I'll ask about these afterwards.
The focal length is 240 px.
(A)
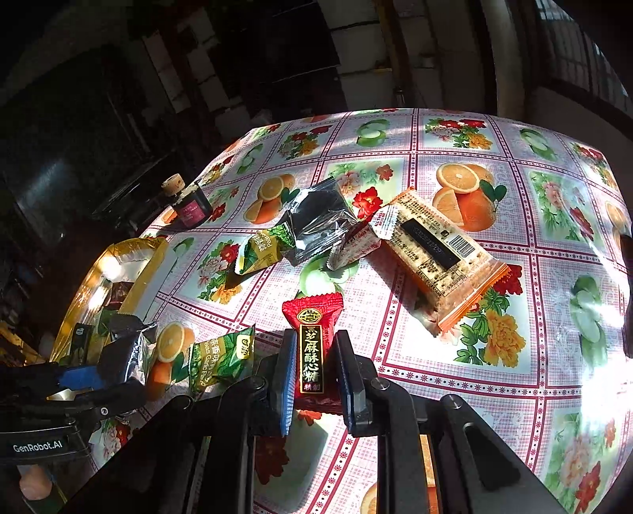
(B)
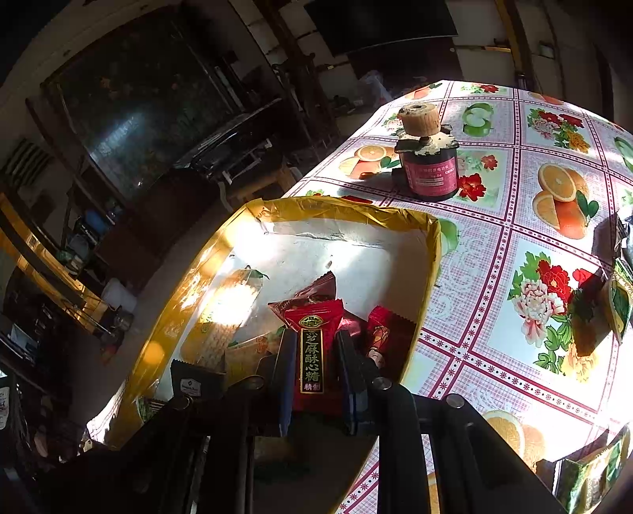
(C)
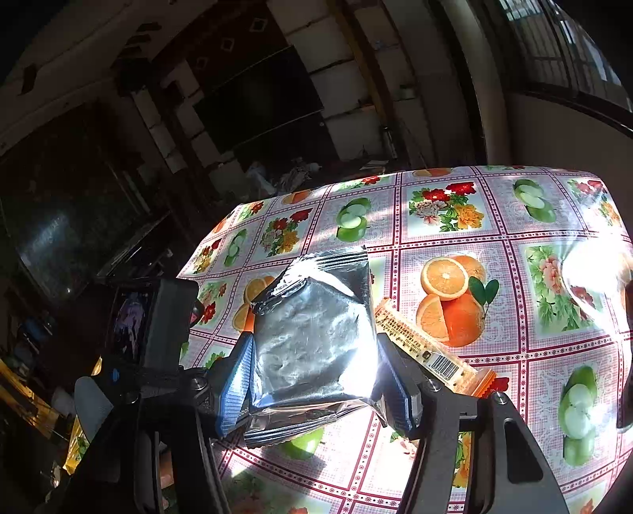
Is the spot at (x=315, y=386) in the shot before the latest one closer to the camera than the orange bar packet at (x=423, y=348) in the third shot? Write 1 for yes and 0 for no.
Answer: 1
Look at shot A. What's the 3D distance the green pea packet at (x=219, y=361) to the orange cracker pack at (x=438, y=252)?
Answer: 18.1 centimeters.
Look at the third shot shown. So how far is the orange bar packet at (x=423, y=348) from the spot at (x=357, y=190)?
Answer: 26.8 centimeters.
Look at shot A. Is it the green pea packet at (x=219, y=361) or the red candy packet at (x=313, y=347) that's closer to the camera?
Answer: The red candy packet.
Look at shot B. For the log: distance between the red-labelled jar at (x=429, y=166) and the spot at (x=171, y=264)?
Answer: 259.4 centimeters.
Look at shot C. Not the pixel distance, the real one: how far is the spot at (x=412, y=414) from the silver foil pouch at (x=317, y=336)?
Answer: 5.5 centimeters.
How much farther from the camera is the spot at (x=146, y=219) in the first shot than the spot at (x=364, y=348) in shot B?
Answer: 142.3 centimeters.
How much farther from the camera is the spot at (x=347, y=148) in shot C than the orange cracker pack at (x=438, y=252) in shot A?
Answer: 190.2 centimeters.
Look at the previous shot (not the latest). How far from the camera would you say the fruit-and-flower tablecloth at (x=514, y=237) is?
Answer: 14.5 centimeters.
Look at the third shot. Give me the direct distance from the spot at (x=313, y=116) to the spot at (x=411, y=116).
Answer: 88.5 centimeters.
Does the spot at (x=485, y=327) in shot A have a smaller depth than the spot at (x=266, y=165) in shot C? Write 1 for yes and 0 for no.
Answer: 1
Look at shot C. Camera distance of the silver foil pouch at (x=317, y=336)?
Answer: 10.7 centimeters.
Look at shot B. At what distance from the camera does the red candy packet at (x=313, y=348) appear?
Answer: 12.2 centimeters.
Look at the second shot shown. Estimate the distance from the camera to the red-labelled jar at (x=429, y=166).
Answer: 18.0 centimeters.
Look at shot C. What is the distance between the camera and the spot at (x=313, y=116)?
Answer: 189.8 centimeters.
